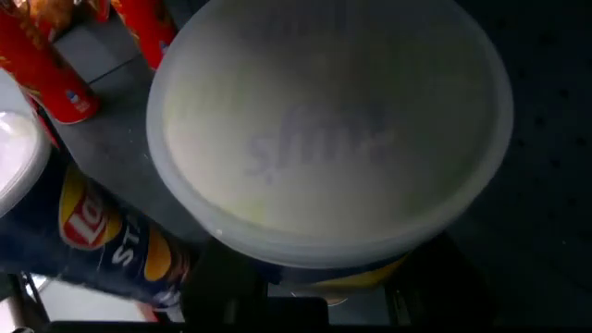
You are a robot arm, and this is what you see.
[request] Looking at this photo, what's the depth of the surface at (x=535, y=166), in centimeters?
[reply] approx. 22.6 cm
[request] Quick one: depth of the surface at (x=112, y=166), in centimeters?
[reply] approx. 39.1 cm
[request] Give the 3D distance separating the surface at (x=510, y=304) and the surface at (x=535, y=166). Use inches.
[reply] approx. 5.0 in
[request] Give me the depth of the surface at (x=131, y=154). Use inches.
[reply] approx. 15.7 in
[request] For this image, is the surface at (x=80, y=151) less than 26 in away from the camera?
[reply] yes
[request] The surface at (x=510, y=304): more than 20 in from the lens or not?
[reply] no
